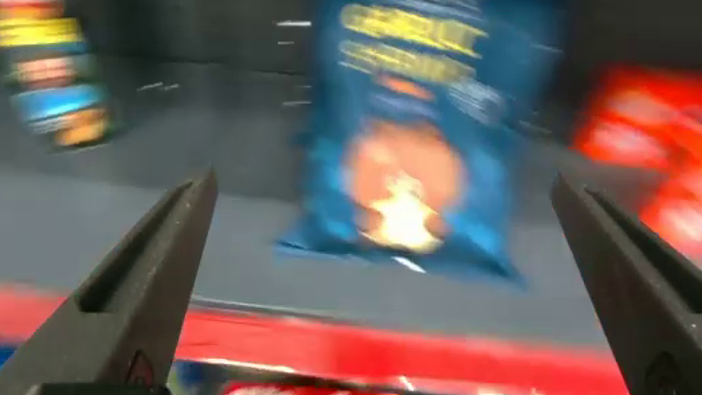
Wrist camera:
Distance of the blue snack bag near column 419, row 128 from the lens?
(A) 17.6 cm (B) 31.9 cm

B

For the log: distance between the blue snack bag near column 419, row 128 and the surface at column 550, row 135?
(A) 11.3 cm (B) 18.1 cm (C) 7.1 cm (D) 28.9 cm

D

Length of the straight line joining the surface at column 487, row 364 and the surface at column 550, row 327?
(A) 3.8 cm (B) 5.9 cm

B

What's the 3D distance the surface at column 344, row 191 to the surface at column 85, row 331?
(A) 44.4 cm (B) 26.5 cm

B

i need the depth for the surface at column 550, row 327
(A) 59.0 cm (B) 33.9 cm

B

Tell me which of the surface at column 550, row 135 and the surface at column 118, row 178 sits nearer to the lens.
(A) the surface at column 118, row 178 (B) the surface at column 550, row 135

A

